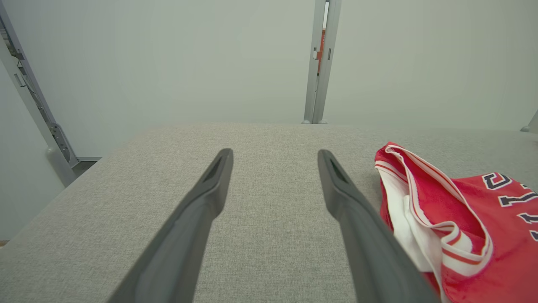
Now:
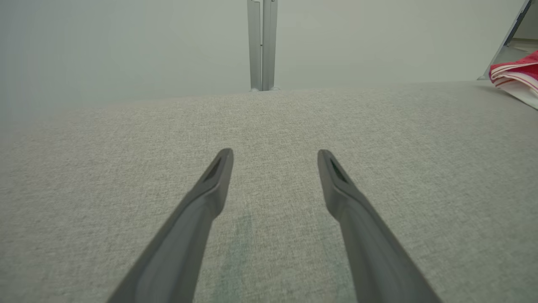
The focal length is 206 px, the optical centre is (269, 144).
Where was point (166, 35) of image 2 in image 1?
[249, 79]
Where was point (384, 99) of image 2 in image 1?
[402, 137]
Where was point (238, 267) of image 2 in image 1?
[308, 198]
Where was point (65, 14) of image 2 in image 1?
[190, 61]
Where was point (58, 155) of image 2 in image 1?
[212, 146]
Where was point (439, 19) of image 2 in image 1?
[475, 74]
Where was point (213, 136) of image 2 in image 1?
[290, 147]
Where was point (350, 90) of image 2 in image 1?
[379, 129]
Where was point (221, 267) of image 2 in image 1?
[301, 197]
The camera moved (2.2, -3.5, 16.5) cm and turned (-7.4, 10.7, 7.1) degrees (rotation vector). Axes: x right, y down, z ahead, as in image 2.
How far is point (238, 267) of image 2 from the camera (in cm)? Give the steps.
Same point in image 1: (308, 198)
Lens distortion: small
With the camera's turn undone = (308, 198) rotated by (7.4, -10.7, -7.1) degrees = (273, 167)
Disparity in y = 167 − 267 = -100 px
Pixels from centre = 167 − 144 = 23 px
Depth = (focal length × move down − pixels from centre × move ahead) / disparity = (206 × (-3.5) − 23 × 16.5) / (-100) = (-721 − 379.5) / (-100) = -1100.5 / (-100) = 11.0 cm
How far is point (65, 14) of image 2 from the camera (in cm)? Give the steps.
Same point in image 1: (190, 61)
Lens distortion: too large to triangulate
Depth ≈ 41.9 cm
